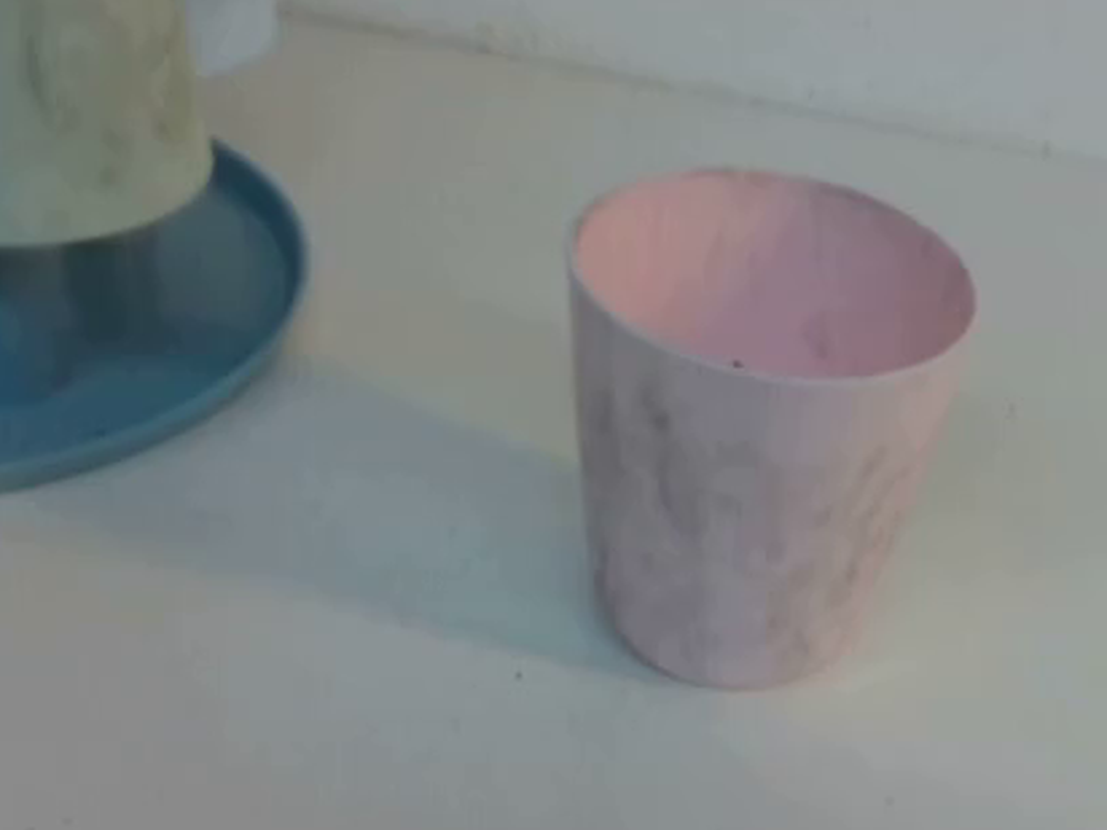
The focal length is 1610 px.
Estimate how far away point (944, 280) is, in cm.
33.7
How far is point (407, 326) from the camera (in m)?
0.444
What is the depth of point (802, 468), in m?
0.304
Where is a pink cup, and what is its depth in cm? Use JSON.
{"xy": [761, 425], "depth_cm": 29.5}
